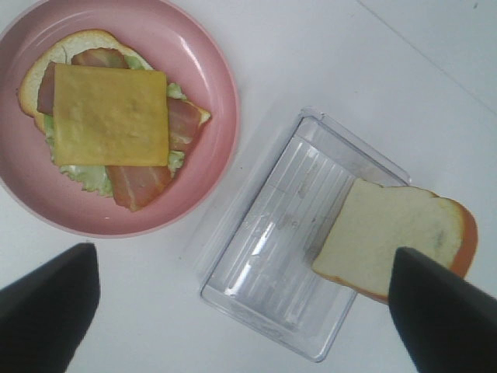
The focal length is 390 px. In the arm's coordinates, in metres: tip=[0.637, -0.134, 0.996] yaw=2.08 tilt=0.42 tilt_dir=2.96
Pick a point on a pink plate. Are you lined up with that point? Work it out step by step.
Pink plate: at (154, 27)
Where the gripper would land: (168, 194)
Error right in the picture ≈ -0.012 m
Error up in the picture ≈ 0.149 m
Picture right, in the arm's axes = (cos(yaw), sin(yaw)) = (cos(2.08), sin(2.08)) = (-0.487, 0.873)
Picture up, in the arm's axes = (-sin(yaw), cos(yaw)) = (-0.873, -0.487)
Move = error right × picture right + error up × picture up = -0.012 × (-0.487, 0.873) + 0.149 × (-0.873, -0.487) = (-0.124, -0.083) m
Target = tip + move = (0.637, -0.134) + (-0.124, -0.083) = (0.513, -0.217) m
Distance to move = √((-0.124)² + (-0.083)²) = 0.149 m
Lined up (within 0.02 m)? 0.149 ≥ 0.02, so no
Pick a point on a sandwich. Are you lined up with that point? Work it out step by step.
Sandwich: at (121, 127)
Where the gripper would land: (168, 194)
Error right in the picture ≈ -0.040 m
Error up in the picture ≈ 0.057 m
Picture right, in the arm's axes = (cos(yaw), sin(yaw)) = (cos(2.08), sin(2.08)) = (-0.487, 0.873)
Picture up, in the arm's axes = (-sin(yaw), cos(yaw)) = (-0.873, -0.487)
Move = error right × picture right + error up × picture up = -0.040 × (-0.487, 0.873) + 0.057 × (-0.873, -0.487) = (-0.030, -0.063) m
Target = tip + move = (0.637, -0.134) + (-0.030, -0.063) = (0.607, -0.197) m
Distance to move = √((-0.030)² + (-0.063)²) = 0.070 m
Lined up (within 0.02 m)? 0.070 ≥ 0.02, so no
